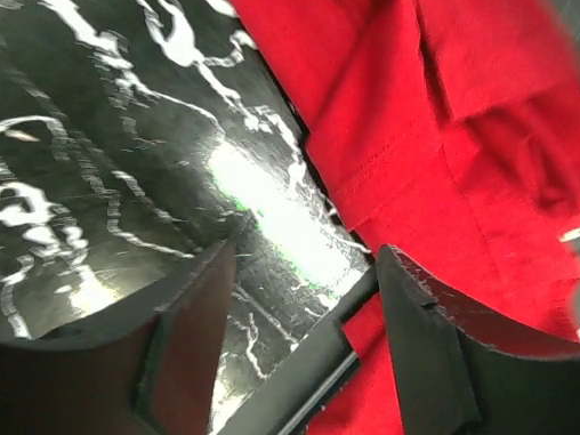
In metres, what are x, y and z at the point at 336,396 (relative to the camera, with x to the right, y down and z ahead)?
(0.030, 0.116, 0.291)

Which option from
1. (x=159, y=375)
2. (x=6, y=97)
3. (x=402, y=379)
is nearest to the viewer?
(x=159, y=375)

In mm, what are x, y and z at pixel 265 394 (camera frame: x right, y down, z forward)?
(-15, 111, 284)

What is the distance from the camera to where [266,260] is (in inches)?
10.91

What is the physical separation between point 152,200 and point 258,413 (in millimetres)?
148

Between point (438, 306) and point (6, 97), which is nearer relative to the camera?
point (438, 306)

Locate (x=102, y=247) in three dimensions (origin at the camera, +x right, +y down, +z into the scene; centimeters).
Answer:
(-10.6, 1.7, 25.7)

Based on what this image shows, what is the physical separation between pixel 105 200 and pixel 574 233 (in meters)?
0.316

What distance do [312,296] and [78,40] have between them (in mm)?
202

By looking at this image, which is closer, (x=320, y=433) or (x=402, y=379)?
(x=402, y=379)

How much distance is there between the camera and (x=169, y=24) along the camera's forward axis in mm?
255

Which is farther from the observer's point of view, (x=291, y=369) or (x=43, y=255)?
(x=291, y=369)

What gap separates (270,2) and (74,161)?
14.4 centimetres

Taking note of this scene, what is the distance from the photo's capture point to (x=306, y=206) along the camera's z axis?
28.0 centimetres

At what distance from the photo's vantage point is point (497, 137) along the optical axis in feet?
0.905

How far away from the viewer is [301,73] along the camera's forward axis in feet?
0.854

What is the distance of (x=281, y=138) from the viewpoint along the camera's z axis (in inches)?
10.76

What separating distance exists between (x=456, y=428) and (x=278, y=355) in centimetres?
21.6

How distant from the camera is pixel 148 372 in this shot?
7.7 centimetres

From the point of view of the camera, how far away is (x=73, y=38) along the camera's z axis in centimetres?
24.6

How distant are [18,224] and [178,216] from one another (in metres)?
0.084

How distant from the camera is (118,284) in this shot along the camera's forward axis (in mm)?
261

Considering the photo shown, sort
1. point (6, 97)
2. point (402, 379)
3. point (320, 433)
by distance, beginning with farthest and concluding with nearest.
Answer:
point (320, 433), point (6, 97), point (402, 379)
